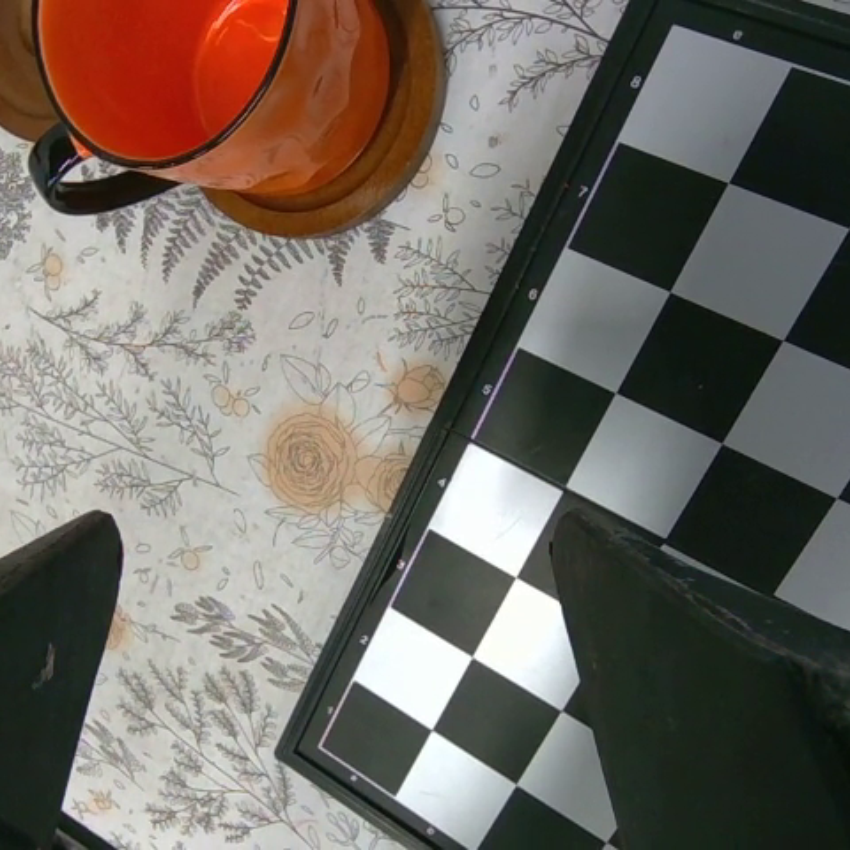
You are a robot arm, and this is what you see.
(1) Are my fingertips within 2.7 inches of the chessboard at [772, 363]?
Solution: No
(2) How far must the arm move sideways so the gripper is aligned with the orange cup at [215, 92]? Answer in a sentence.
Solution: It's 1.9 inches left.
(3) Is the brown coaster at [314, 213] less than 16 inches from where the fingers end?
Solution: Yes
